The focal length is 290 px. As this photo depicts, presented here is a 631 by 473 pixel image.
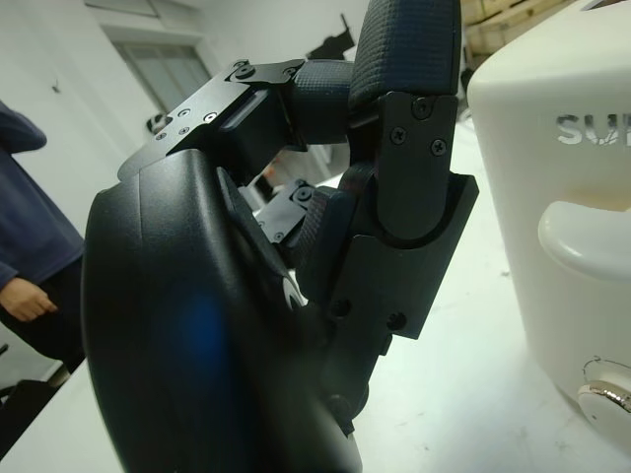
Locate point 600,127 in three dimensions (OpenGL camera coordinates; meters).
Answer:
(0.072, 0.025, -0.070)

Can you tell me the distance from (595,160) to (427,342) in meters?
0.18

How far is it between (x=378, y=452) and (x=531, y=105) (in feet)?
0.64

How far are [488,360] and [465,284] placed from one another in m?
0.07

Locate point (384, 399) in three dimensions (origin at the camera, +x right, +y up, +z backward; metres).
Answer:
(0.052, -0.117, -0.200)

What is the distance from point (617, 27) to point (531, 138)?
3.3cm

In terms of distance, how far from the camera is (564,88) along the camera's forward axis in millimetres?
73

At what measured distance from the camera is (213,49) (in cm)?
349.5

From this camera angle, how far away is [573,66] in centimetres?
7.1

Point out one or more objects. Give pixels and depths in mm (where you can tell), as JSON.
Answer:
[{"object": "metal knob", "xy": [607, 399], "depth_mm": 99}, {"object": "lever", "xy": [588, 236], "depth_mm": 71}, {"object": "blue sleeve", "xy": [29, 246]}]

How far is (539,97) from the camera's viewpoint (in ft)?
0.26

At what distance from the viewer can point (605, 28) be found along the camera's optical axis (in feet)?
0.24

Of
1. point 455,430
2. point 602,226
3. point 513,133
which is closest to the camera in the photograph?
point 602,226

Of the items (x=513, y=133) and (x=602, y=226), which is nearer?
(x=602, y=226)

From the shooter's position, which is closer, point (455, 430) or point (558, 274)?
point (558, 274)

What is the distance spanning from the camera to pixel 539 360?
0.15 m

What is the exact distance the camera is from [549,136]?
82 millimetres

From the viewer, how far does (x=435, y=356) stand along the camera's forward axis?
206mm
